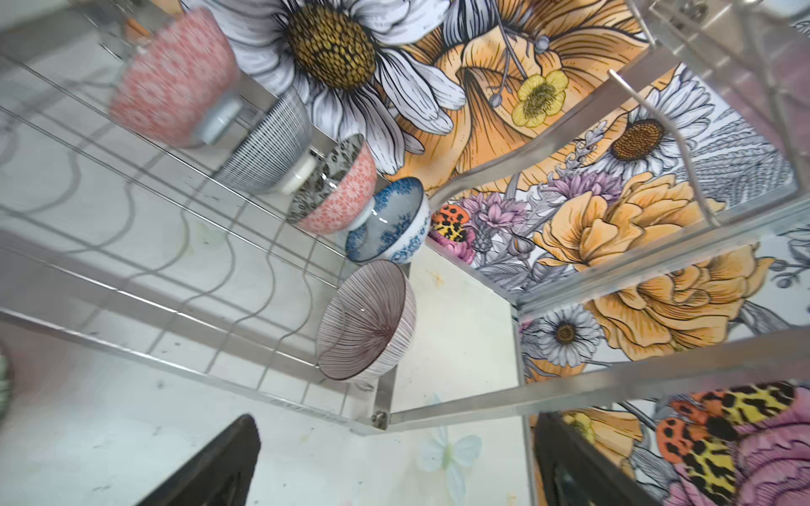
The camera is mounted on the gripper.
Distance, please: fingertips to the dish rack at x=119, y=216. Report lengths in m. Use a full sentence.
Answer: From the fingertips, the distance to the dish rack at x=119, y=216 comes to 0.262 m.
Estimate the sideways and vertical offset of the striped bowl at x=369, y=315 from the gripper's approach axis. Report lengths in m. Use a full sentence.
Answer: The in-plane displacement from the gripper axis to the striped bowl at x=369, y=315 amounts to 0.026 m left and 0.092 m down.
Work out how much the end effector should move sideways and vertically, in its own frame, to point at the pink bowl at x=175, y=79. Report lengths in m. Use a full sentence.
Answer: To center the pink bowl at x=175, y=79 on the tool axis, the gripper moves 0.159 m left and 0.110 m up.
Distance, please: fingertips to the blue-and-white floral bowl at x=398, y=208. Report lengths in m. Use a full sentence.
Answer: From the fingertips, the distance to the blue-and-white floral bowl at x=398, y=208 comes to 0.307 m.
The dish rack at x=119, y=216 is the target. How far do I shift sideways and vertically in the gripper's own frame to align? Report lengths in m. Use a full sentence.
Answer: The sideways and vertical offset from the gripper's axis to the dish rack at x=119, y=216 is 0.212 m left and 0.022 m up.
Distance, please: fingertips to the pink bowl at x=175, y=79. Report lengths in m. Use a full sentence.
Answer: From the fingertips, the distance to the pink bowl at x=175, y=79 comes to 0.267 m.
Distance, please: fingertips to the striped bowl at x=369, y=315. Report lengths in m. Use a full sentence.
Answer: From the fingertips, the distance to the striped bowl at x=369, y=315 comes to 0.211 m.
